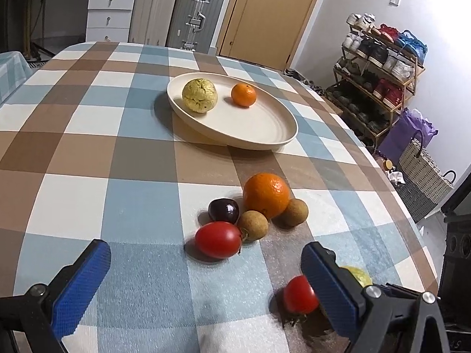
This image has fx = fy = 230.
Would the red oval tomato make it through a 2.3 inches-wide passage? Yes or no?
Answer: yes
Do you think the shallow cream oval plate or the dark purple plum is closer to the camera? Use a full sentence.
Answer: Of the two, the shallow cream oval plate and the dark purple plum, the one nearest the camera is the dark purple plum.
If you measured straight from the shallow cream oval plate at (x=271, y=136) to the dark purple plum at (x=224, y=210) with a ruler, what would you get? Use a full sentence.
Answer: Measured in 3D, the distance from the shallow cream oval plate to the dark purple plum is 8.1 inches.
